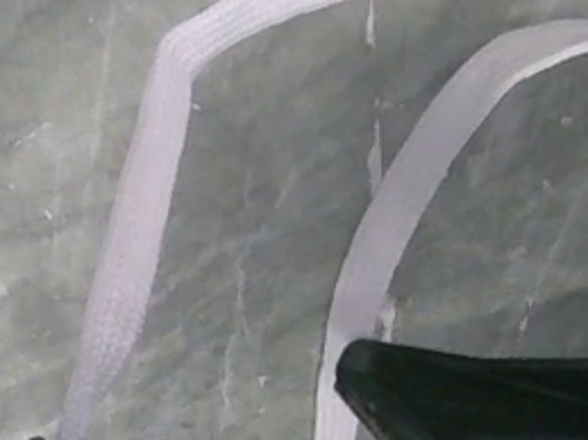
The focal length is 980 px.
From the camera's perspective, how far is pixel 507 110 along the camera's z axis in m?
0.221

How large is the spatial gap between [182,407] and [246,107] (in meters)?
0.074

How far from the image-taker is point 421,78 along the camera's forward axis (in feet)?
0.685

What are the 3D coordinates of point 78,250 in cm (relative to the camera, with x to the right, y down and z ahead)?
(-4.4, 0.6, 19.7)

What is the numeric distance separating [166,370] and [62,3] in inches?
3.42

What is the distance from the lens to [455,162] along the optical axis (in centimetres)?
22.2

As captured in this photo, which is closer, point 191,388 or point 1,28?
point 1,28

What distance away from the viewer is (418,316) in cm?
24.0

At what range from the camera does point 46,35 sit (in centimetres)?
17.4

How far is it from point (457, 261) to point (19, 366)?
0.337 ft

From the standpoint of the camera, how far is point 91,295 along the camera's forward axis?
19.9cm

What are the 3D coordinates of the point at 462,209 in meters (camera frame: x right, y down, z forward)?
(0.036, -0.002, 0.229)

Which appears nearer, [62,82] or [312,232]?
[62,82]

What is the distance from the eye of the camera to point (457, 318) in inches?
9.64

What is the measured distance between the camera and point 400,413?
0.678 feet

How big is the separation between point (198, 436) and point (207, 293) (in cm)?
4.1

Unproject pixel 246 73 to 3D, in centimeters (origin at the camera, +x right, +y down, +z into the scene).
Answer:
(-1.0, -2.8, 19.3)

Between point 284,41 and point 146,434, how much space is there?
0.096 metres

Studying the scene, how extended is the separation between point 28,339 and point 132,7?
0.237 feet

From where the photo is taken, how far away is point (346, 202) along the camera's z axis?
21.6cm
